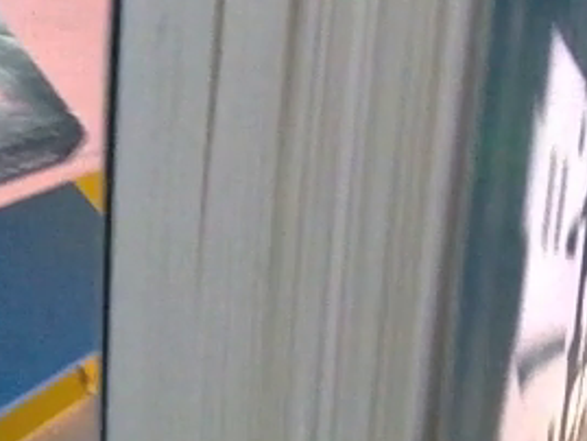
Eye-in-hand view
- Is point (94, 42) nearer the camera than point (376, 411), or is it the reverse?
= point (376, 411)
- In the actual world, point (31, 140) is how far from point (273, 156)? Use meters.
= 0.210
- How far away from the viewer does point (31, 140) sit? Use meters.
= 0.248
